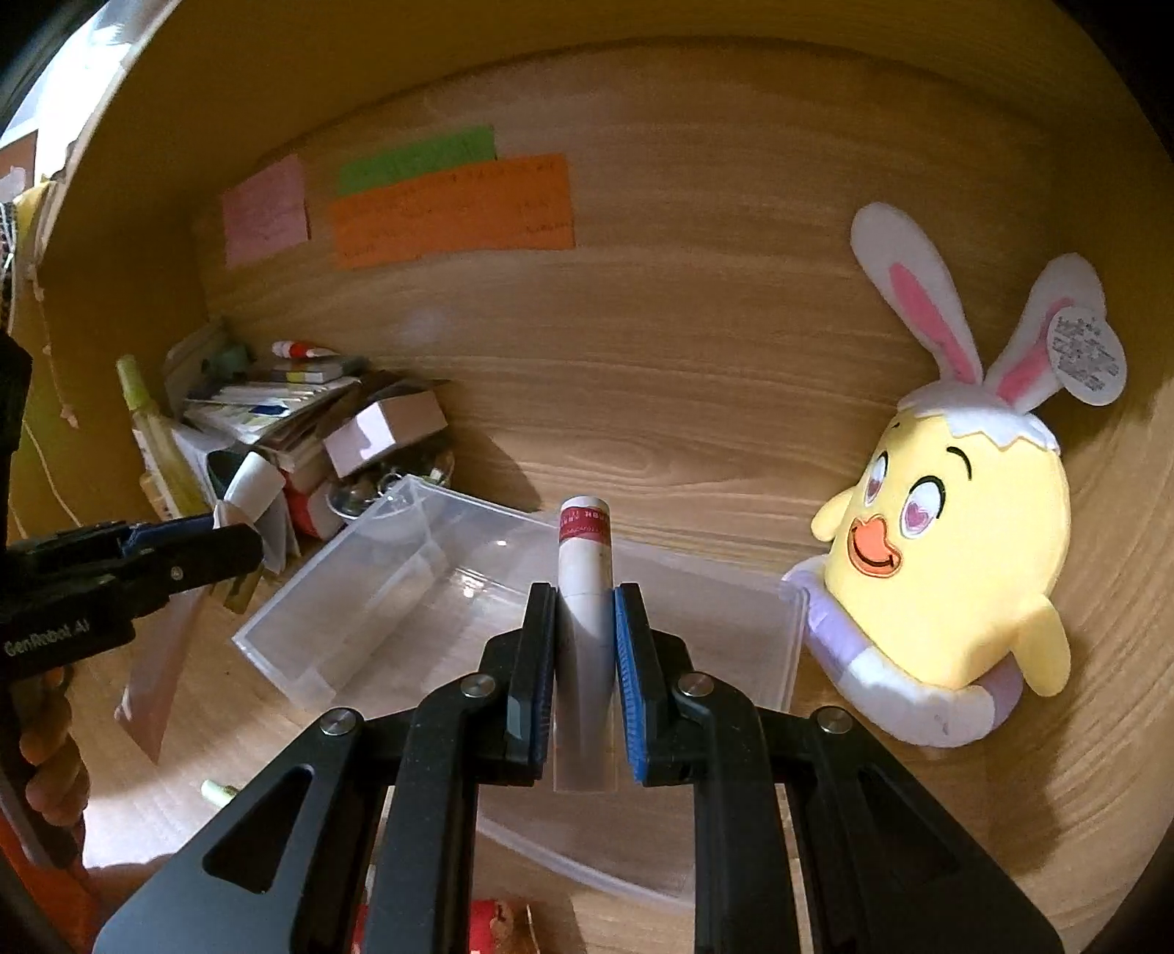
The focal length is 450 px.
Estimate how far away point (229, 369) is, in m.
0.374
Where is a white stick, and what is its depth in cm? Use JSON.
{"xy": [585, 660], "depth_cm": 10.5}
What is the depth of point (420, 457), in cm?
34.6
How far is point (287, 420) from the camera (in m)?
0.272
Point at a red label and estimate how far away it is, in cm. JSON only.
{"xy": [577, 521], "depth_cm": 13.2}
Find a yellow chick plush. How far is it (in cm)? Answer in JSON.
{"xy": [947, 541], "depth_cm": 14.5}
